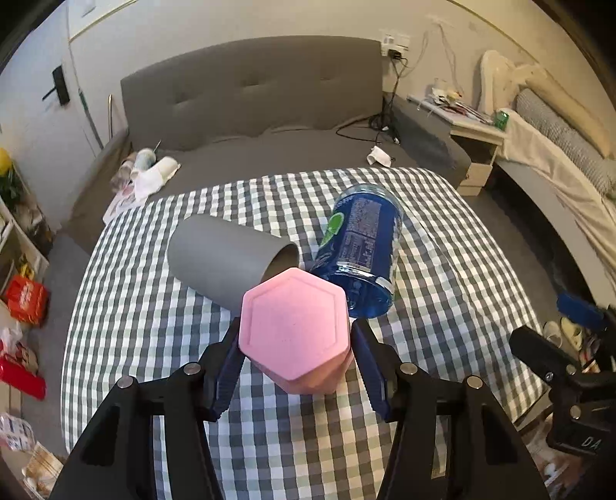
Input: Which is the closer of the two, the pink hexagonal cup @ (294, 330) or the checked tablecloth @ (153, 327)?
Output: The pink hexagonal cup.
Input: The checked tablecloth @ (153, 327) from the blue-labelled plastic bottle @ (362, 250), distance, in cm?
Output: 20.2 centimetres.
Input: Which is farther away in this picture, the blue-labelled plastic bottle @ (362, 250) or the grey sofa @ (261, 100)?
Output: The grey sofa.
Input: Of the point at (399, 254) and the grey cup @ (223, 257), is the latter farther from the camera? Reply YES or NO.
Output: NO.
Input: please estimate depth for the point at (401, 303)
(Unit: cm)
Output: 20.0 centimetres.
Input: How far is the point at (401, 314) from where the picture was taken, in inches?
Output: 7.6 inches.
